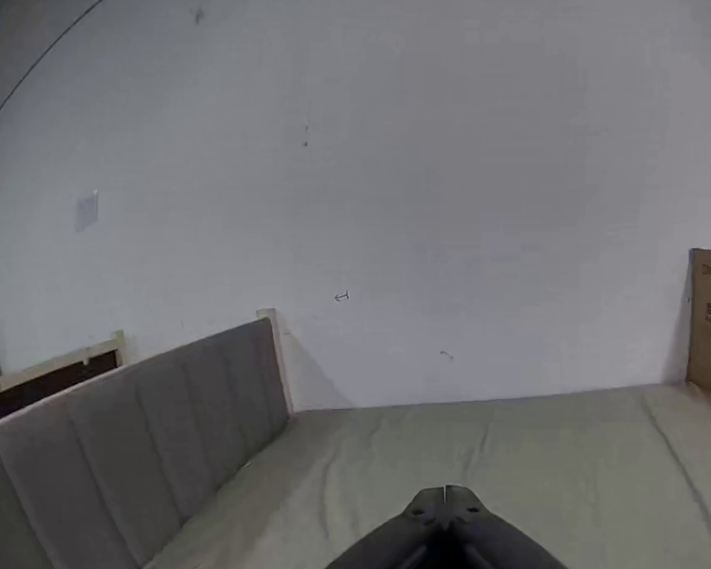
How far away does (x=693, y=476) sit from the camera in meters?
0.395

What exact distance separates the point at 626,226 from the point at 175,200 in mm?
1690

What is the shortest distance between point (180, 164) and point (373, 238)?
90.2cm

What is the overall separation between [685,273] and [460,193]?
0.844 m

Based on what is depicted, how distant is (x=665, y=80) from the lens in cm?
80.1

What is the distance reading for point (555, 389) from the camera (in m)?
1.002

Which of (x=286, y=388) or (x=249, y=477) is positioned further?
(x=286, y=388)

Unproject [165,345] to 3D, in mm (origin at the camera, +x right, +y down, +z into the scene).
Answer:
(-852, 230, 1440)

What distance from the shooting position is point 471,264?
3.496 ft

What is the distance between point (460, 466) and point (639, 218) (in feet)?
3.200

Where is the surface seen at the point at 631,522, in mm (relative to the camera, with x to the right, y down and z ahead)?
(449, 395, 366)

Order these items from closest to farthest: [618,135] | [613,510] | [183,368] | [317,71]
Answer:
[613,510]
[183,368]
[618,135]
[317,71]

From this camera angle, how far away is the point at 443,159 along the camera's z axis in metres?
1.071

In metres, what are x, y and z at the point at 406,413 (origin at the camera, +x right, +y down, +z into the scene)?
(0.153, 0.407, 1.055)

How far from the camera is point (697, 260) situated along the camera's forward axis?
2.675 ft

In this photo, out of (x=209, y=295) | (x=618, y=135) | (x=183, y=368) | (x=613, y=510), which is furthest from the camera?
(x=209, y=295)

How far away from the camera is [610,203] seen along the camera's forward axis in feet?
3.024

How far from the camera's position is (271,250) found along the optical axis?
1255 mm

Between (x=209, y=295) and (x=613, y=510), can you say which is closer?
(x=613, y=510)

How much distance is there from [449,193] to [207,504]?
109.1 cm

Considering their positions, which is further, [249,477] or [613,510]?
[249,477]

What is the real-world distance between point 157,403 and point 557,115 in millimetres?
1354

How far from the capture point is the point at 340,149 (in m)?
1.164
